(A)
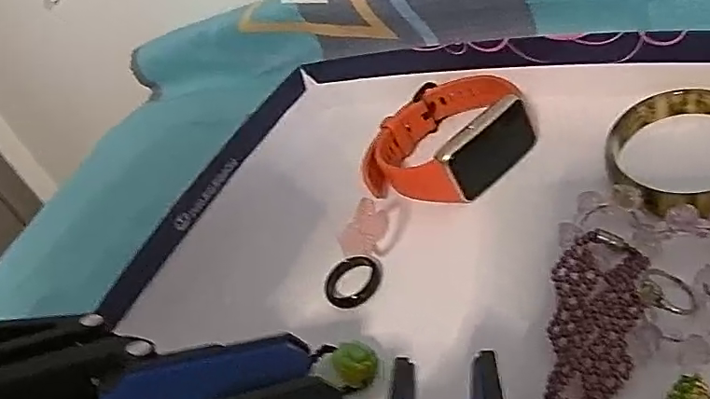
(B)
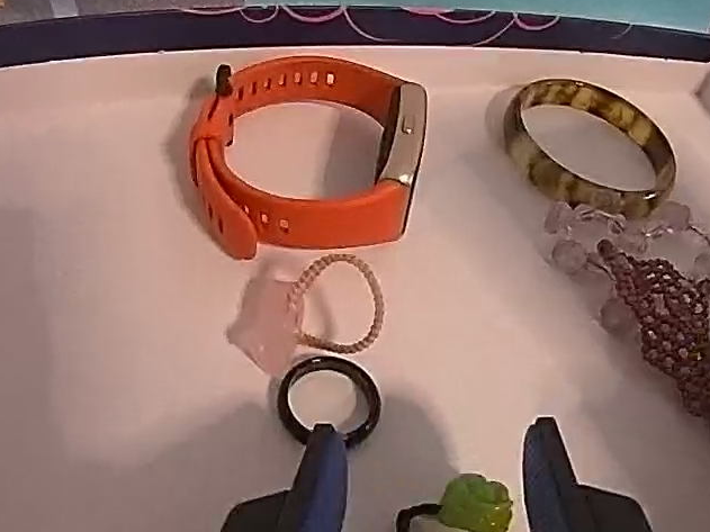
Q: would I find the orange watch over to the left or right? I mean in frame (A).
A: right
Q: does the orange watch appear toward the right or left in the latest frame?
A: left
